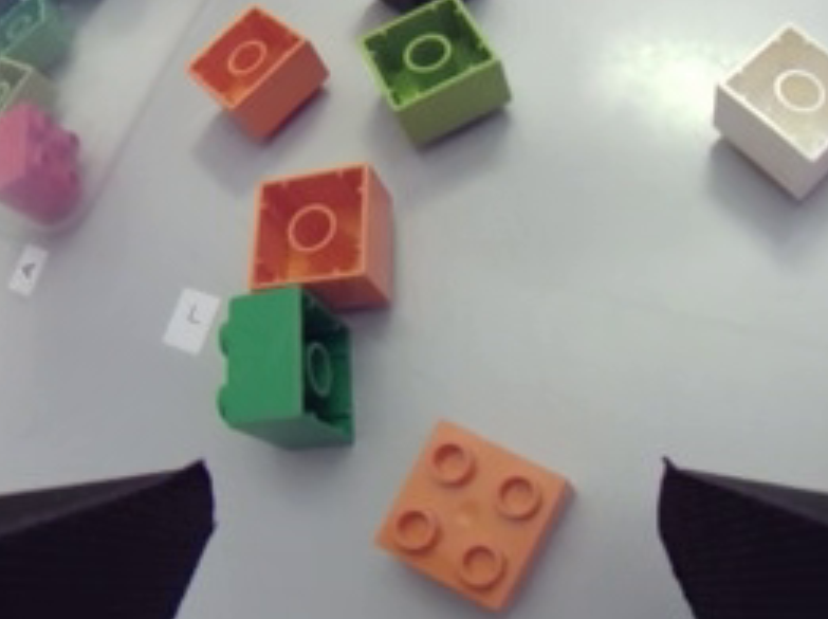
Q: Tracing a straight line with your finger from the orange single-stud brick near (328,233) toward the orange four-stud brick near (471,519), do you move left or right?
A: right
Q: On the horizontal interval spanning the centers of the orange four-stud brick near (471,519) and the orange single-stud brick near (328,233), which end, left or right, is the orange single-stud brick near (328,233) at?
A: left
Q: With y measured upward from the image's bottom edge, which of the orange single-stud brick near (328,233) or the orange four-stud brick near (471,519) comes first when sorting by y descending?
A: the orange single-stud brick
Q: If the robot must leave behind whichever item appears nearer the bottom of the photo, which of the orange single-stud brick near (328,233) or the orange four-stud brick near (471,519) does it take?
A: the orange single-stud brick
